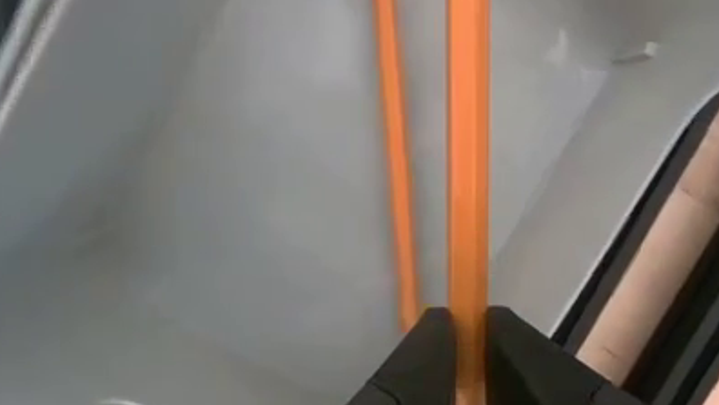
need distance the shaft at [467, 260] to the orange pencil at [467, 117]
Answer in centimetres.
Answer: Close to 2.4 centimetres.
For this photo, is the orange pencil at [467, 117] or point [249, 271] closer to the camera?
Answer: The orange pencil at [467, 117].
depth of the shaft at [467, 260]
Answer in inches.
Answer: It's about 3.9 inches away.
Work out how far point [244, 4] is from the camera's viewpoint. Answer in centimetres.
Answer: That's 19.0 centimetres.
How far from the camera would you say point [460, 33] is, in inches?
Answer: That's 3.8 inches.
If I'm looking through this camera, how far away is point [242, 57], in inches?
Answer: 7.6 inches, roughly.
